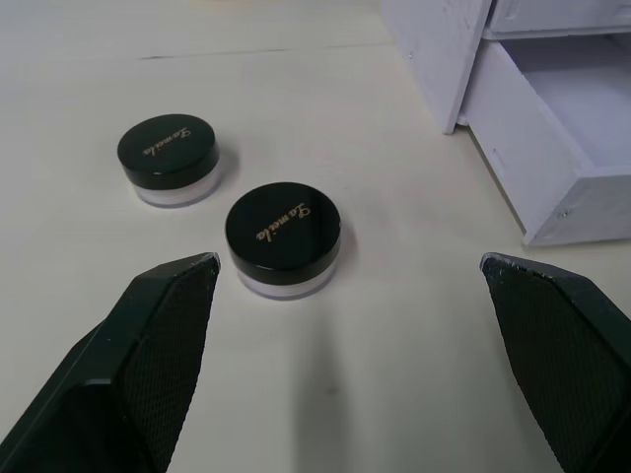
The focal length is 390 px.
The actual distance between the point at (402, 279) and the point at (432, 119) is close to 6 inches.
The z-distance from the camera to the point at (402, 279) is 8 inches.
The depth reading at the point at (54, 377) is 2 inches.
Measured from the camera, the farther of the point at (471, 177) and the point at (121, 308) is the point at (471, 177).
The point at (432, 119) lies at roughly 11 inches from the camera.
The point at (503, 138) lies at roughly 8 inches from the camera.
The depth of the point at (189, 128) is 9 inches.
